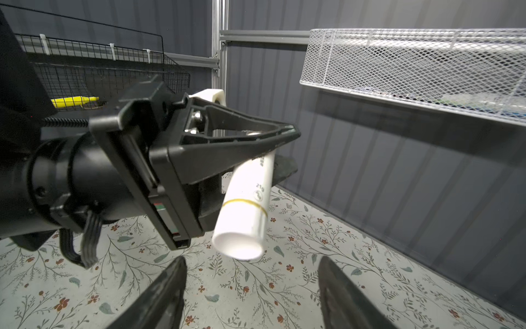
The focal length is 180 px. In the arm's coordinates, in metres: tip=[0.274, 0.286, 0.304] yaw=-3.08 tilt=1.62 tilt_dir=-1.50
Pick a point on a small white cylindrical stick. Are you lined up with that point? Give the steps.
Small white cylindrical stick: pixel (245, 211)
Spot straight below the gripper: (251, 265)
Error right in the image: about -0.007 m
Error up in the image: about 0.003 m
Image right, in the arm's axes = (cos(yaw), sin(yaw)) = (cos(-3.08), sin(-3.08)) = (-0.998, -0.062)
Image up, in the arm's axes = (-sin(yaw), cos(yaw)) = (0.062, -0.998)
Move = error right * image right + error up * image up = -0.007 * (-0.998, -0.062) + 0.003 * (0.062, -0.998) = (0.007, -0.003) m
Goal = tip + move = (0.274, 0.286) + (0.007, -0.003) = (0.281, 0.283) m
Distance to move = sqrt(0.007^2 + (-0.003)^2) = 0.008 m
Lined up (within 0.02 m)? 0.008 < 0.02, so yes
